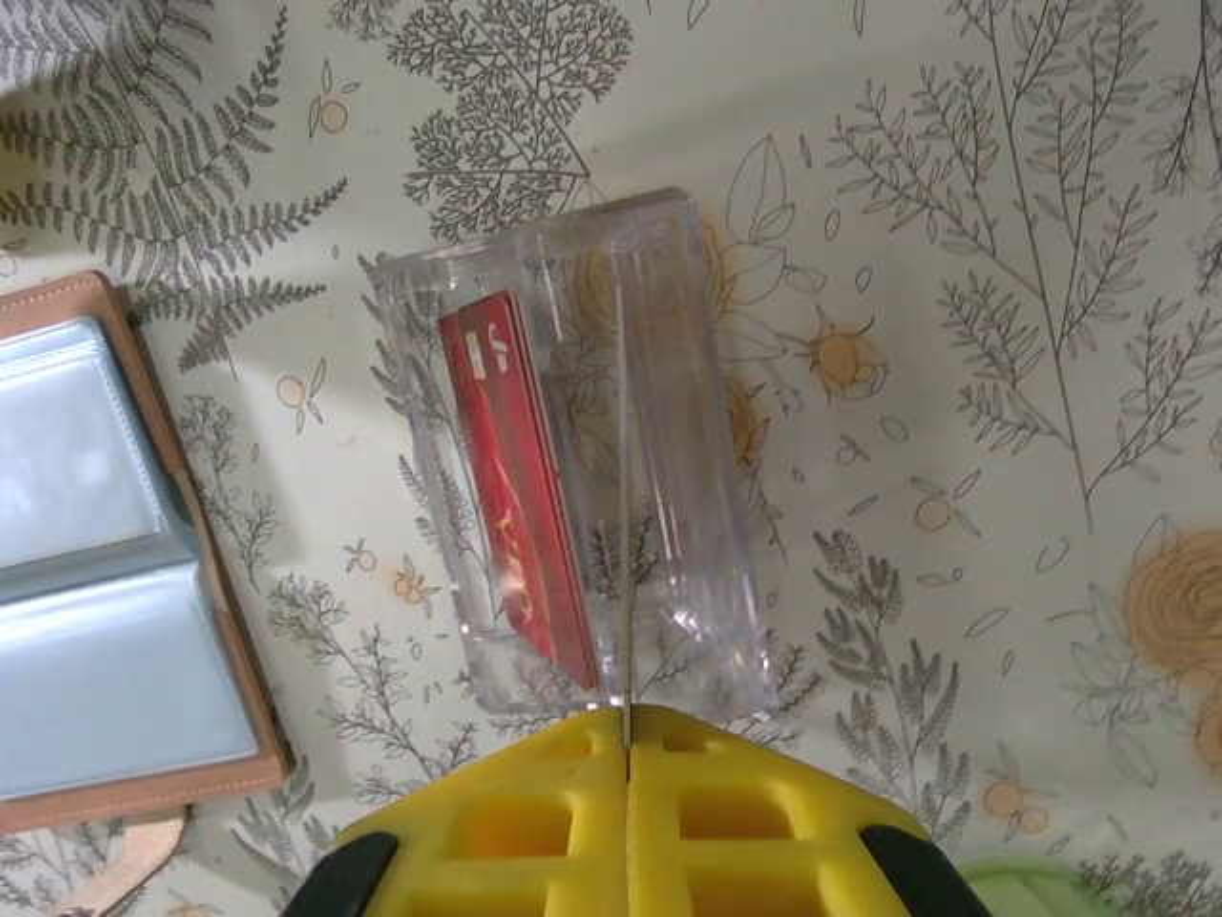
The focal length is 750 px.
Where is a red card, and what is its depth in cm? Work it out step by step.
Pixel: (482, 335)
Edge pixels: (476, 302), (560, 667)
Span in the image = √((560 − 476)² + (667 − 302)²) = 375 px
True span ≈ 8.6 cm
Distance from the camera = focal length × true span / span in the image = 750 × 8.6 / 375 = 17.2 cm
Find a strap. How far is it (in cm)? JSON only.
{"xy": [149, 839], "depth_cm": 24.1}
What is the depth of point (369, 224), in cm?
19.6
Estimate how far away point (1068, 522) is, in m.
0.196
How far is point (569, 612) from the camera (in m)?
0.161
